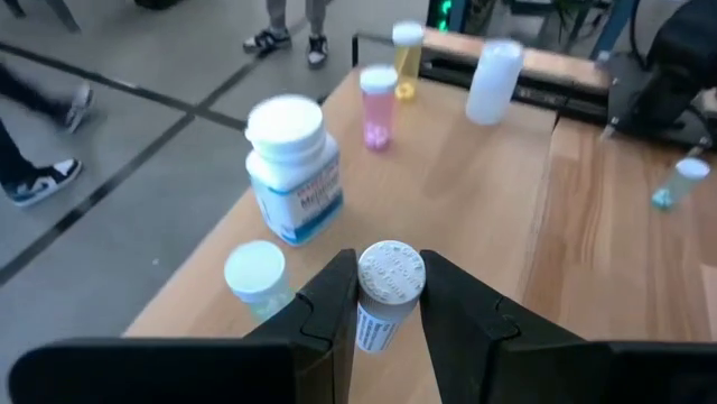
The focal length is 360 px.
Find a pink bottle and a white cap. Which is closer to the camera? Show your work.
Pink bottle: pixel (379, 76), depth ≈ 25.6 cm
White cap: pixel (254, 264), depth ≈ 16.1 cm
Depths: 16.1 < 25.6
Closer: white cap
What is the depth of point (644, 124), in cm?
50.2
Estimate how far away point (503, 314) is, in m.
0.07
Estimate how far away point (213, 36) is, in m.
2.45
